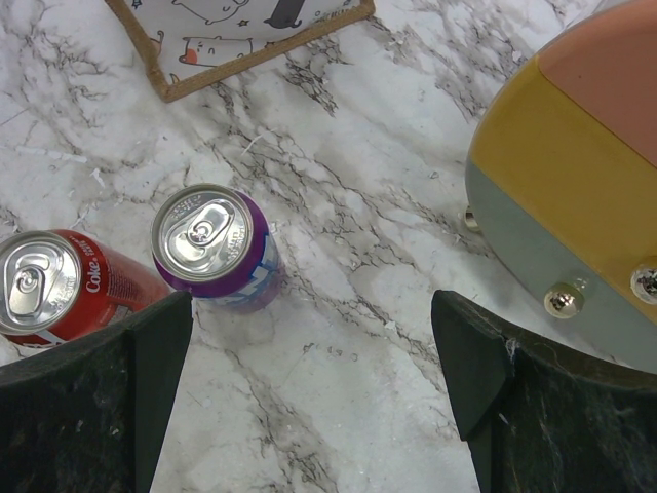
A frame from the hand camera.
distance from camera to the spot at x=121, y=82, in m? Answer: It's 0.365 m away.
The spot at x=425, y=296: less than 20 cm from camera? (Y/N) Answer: N
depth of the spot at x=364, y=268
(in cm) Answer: Around 32.4 cm.
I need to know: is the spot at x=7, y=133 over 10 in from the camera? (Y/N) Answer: Y
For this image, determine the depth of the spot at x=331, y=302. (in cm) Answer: Close to 31.7 cm.
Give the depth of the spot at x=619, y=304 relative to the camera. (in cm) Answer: Looks like 23.1 cm.
